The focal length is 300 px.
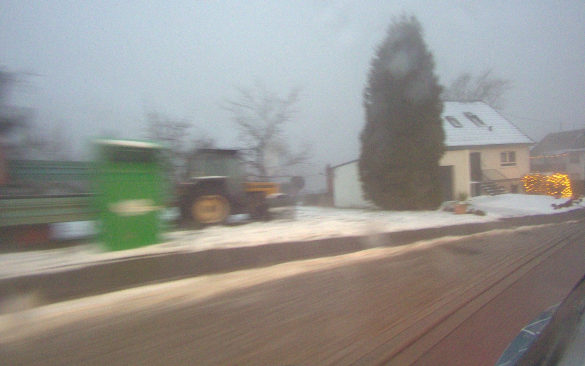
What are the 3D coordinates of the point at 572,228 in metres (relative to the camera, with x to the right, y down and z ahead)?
(8.84, 1.46, 9.42)

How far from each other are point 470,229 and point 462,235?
947 millimetres

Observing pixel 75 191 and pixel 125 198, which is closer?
pixel 125 198

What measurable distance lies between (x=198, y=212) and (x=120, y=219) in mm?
2930

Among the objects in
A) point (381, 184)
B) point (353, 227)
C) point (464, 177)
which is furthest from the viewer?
point (464, 177)

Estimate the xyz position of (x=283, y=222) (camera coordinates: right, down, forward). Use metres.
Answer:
(-0.14, 1.19, 8.77)

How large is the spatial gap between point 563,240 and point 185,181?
1049 centimetres

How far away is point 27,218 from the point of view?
5847 mm

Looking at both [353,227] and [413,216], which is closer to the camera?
[353,227]

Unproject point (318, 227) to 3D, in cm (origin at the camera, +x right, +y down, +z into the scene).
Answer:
(78, 121, 798)

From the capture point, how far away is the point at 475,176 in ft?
75.0

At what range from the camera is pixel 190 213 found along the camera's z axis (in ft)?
27.3

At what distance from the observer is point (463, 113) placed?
2589 centimetres

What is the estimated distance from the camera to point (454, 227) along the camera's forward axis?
28.7ft

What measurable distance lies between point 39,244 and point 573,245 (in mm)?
11683

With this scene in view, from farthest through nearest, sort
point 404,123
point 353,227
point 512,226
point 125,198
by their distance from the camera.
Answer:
1. point 404,123
2. point 512,226
3. point 353,227
4. point 125,198

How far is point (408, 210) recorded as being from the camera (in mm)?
13341

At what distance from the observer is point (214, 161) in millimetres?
9047

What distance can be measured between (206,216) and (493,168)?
23.8 metres

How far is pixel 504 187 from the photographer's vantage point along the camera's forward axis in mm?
21643

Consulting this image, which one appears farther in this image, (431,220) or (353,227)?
(431,220)

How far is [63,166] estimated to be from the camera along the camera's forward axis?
26.8 ft

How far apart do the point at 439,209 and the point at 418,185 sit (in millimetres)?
1399
